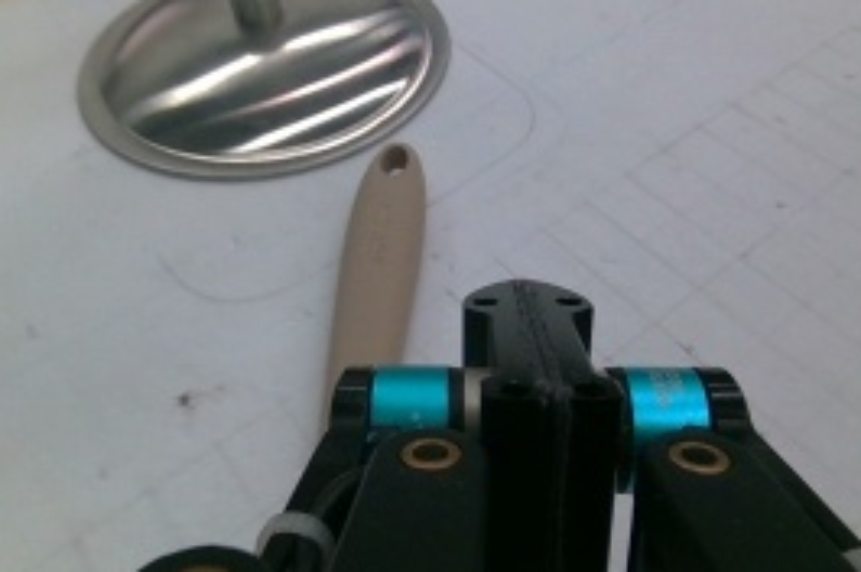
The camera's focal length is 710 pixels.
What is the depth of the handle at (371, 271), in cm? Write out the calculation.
Real size ≈ 2.3 cm
Endpoints: (339, 267), (416, 278)
Size in the image = sqrt((416 - 339)^2 + (278 - 267)^2) = 78 px
Depth = focal length * real size / size in the image = 710 * 2.3 / 78 = 20.9 cm
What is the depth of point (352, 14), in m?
0.297
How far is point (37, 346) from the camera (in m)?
0.209
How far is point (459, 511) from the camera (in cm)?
5.7
